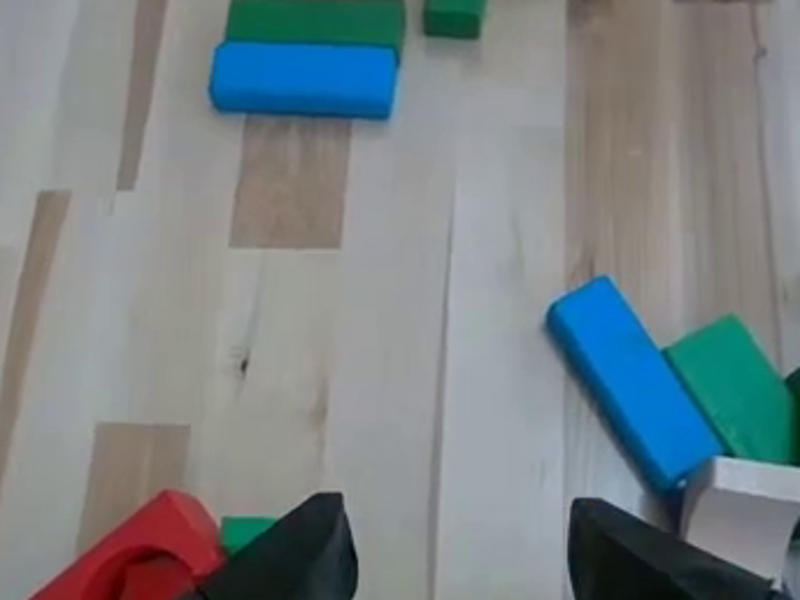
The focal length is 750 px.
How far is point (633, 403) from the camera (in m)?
0.258
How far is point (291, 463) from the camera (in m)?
0.279
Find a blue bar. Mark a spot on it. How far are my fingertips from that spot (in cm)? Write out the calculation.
Where the fingertips would meet: at (463, 525), depth ~ 10.9 cm
Blue bar: at (322, 80), depth ~ 30.4 cm
Forward = object depth - fingertip depth = 30.4 - 10.9 = 19.5 cm
Right of the fingertips ~ -3.9 cm
Down from the fingertips ~ -14.8 cm
Straight-line distance = sqrt(forward**2 + right**2 + down**2) = sqrt(19.5**2 + (-3.9)**2 + (-14.8)**2) = 24.8 cm
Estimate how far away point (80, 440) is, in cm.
29.0
